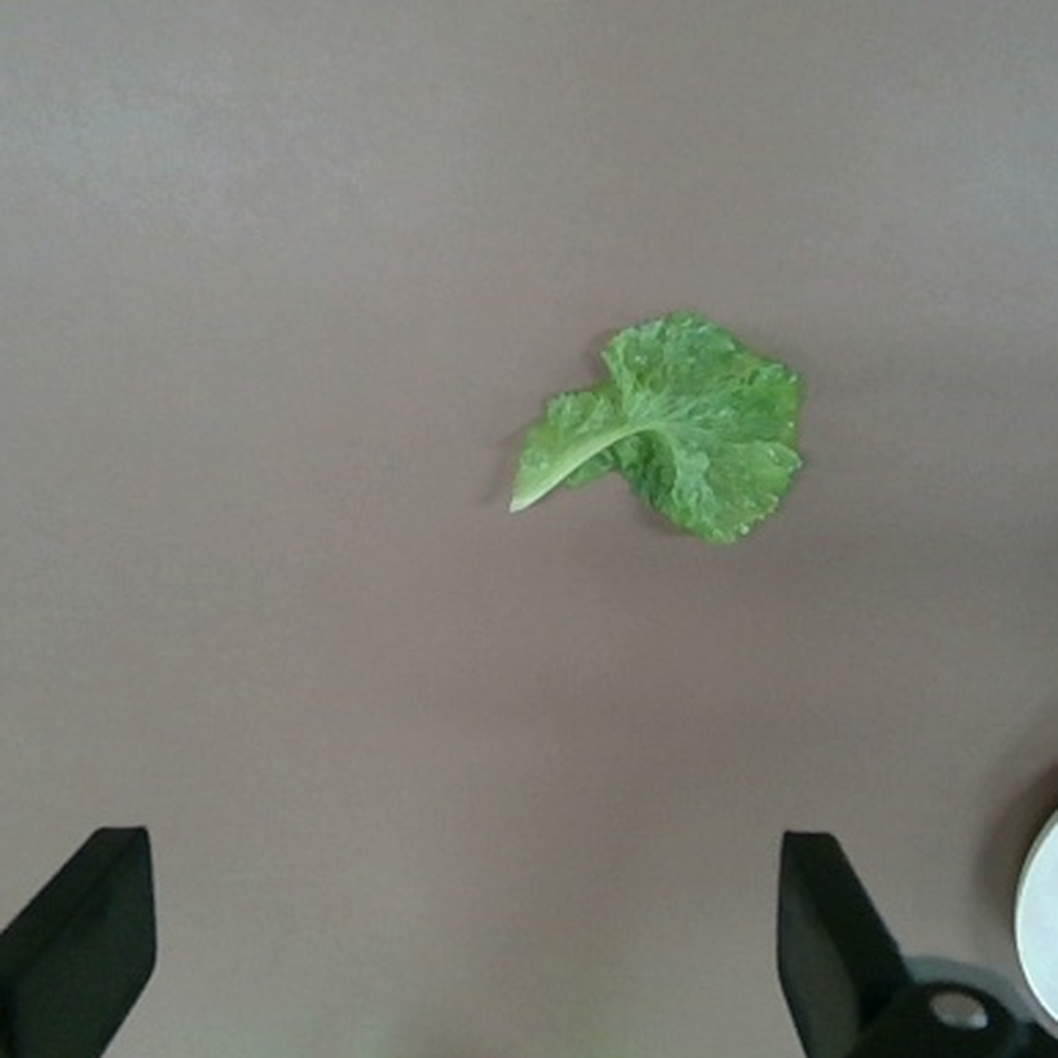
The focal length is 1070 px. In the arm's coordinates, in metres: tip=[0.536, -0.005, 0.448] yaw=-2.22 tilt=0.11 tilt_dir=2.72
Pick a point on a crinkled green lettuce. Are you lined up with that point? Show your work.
Crinkled green lettuce: pixel (692, 417)
Spot straight below the gripper: (494, 444)
Offset right in the picture: about 0.109 m
Offset up in the picture: about 0.016 m
Picture right, in the arm's axes = (cos(yaw), sin(yaw)) = (cos(-2.22), sin(-2.22)) = (-0.605, -0.797)
Picture up, in the arm's axes = (-sin(yaw), cos(yaw)) = (0.797, -0.605)
Move = offset right * picture right + offset up * picture up = 0.109 * (-0.605, -0.797) + 0.016 * (0.797, -0.605) = (-0.053, -0.097) m
New position = tip + move = (0.536, -0.005) + (-0.053, -0.097) = (0.483, -0.102) m
Distance to move = sqrt((-0.053)^2 + (-0.097)^2) = 0.111 m
Lined up (within 0.02 m)? 0.111 >= 0.02, so no
